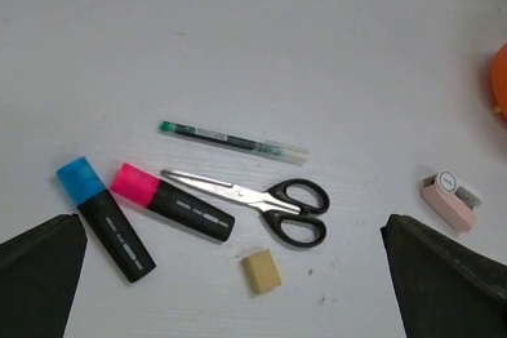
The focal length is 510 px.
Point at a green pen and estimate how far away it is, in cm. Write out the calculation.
Pixel: (274, 150)
Endpoints: (159, 126), (307, 157)
Size in the image = √((307 - 159)² + (157 - 126)²) = 151 px
Actual size ≈ 14.3 cm
Depth = focal length · actual size / size in the image = 510 · 14.3 / 151 = 48.3 cm
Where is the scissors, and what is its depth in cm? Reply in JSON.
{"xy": [278, 207], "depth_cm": 45.3}
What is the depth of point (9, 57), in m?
0.409
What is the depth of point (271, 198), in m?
0.454
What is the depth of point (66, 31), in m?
0.435
